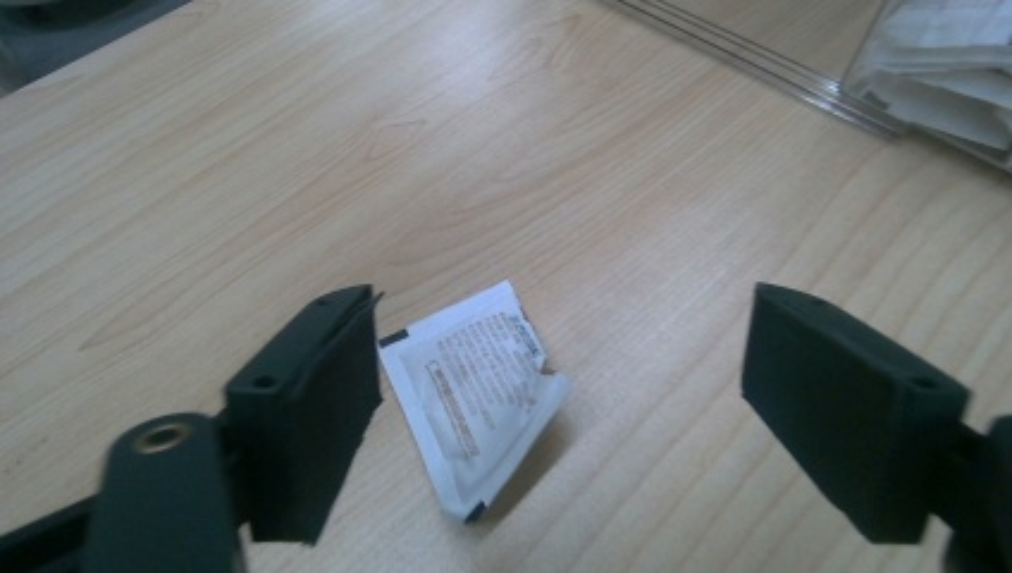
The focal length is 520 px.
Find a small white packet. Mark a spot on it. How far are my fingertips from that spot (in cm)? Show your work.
Where the fingertips would meet: at (550, 321), depth: about 11.4 cm
Small white packet: at (478, 395), depth: about 15.6 cm
Forward = object depth - fingertip depth = 15.6 - 11.4 = 4.2 cm
Right of the fingertips: about -1.8 cm
Down from the fingertips: about 2.5 cm
Total distance = sqrt(forward^2 + right^2 + down^2) = sqrt(4.2^2 + (-1.8)^2 + 2.5^2) = 5.2 cm
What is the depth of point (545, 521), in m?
0.143
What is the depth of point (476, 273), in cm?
18.6
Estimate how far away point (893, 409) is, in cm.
6.7
